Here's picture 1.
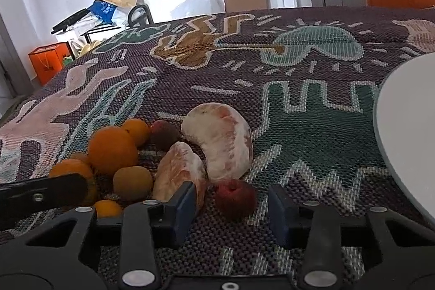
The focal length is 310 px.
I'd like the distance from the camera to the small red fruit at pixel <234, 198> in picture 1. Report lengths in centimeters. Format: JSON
{"answer_cm": 17.5}

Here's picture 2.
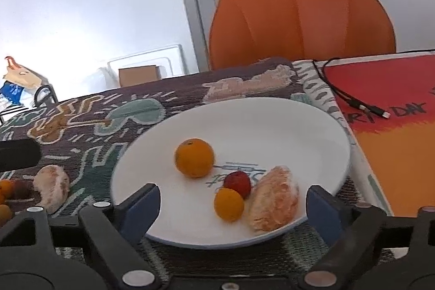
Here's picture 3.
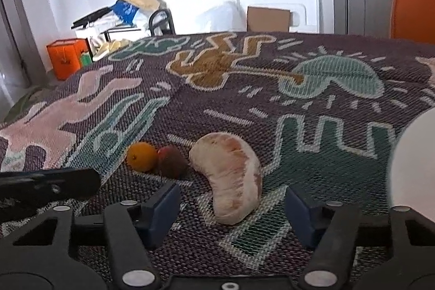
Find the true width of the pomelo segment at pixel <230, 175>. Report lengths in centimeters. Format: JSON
{"answer_cm": 3.9}

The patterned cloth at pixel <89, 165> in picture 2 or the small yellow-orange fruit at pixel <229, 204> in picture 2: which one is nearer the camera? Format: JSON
{"answer": "small yellow-orange fruit"}

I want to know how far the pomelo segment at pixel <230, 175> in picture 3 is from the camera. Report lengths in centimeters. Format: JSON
{"answer_cm": 21.3}

